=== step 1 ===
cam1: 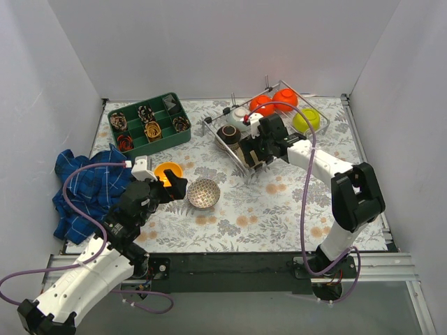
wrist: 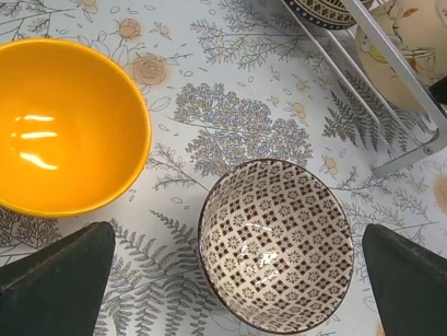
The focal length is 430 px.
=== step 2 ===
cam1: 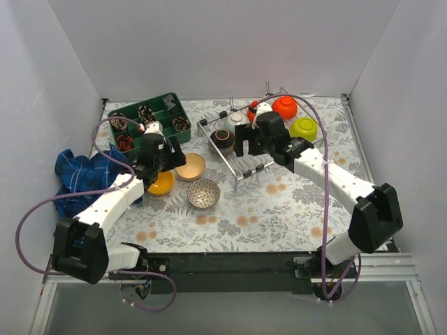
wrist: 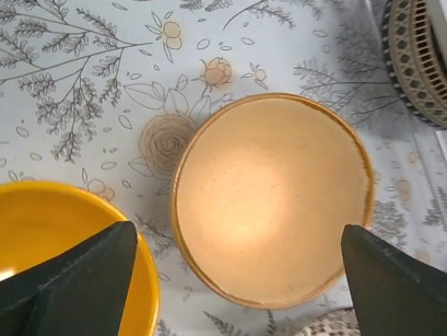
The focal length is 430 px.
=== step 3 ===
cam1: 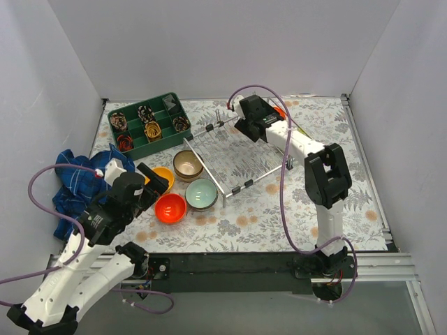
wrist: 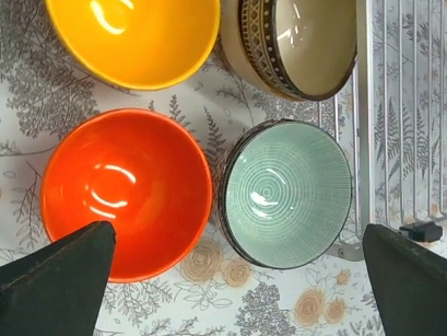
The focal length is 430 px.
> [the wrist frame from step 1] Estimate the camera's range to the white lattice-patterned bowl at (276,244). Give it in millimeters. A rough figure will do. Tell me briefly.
332 millimetres, roughly.
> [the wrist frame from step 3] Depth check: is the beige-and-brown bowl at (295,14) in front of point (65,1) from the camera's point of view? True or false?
False
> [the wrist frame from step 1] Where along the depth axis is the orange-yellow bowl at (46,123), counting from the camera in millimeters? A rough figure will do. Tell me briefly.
I'd say 287 millimetres.
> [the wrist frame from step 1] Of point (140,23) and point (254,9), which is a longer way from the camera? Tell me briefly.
Point (254,9) is the farther one.
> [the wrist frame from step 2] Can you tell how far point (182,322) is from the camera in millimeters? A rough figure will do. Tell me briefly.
About 267 millimetres from the camera.
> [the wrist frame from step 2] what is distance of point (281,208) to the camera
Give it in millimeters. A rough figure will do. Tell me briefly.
Around 271 millimetres.
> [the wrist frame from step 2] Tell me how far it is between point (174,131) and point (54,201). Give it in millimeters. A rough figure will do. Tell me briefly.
About 90 millimetres.
